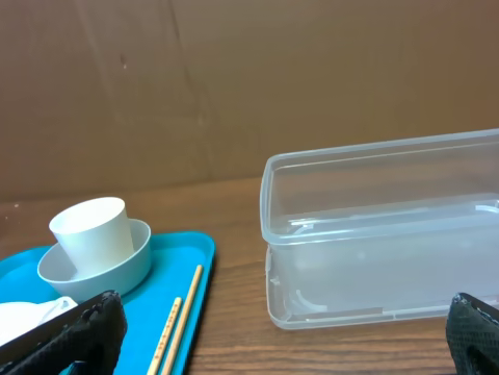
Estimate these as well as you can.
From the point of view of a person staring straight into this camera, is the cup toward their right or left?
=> right
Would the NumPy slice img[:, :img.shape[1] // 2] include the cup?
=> yes
